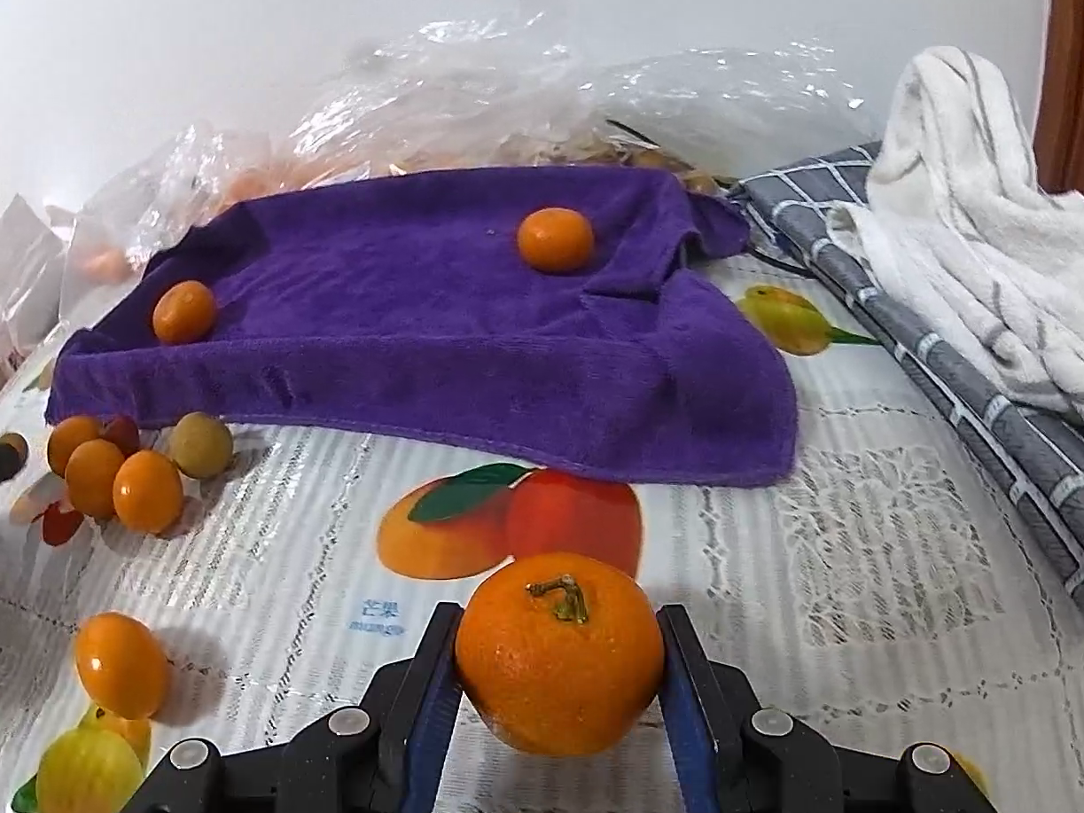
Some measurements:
- If the white towel at pixel x=1009, y=269 stays put, which way does the purple terry-cloth towel at pixel x=389, y=306 go to reach it, right or left?
= right
- Is the tangerine at pixel x=557, y=637 narrow enough to be grasped by fingers that can open only to 0.068 meters? True or false?
= True
- Tell me whether the white towel at pixel x=1009, y=269 has to head closer to the camera or farther from the camera to reach the purple terry-cloth towel at pixel x=389, y=306.
= farther
- As the image shows it, is the white towel at pixel x=1009, y=269 left or right of the tangerine at pixel x=557, y=637?
= right
- The tangerine at pixel x=557, y=637 is fixed in place. Closer to the camera or farther from it: which way does the white towel at pixel x=1009, y=269 have to go to reach it?
= closer
- To bring the tangerine at pixel x=557, y=637 over to the white towel at pixel x=1009, y=269, does the robot need to move it down or up in the image?
= up
- Should the tangerine at pixel x=557, y=637 go down or up in the frame in order to reach the purple terry-cloth towel at pixel x=389, y=306?
= up
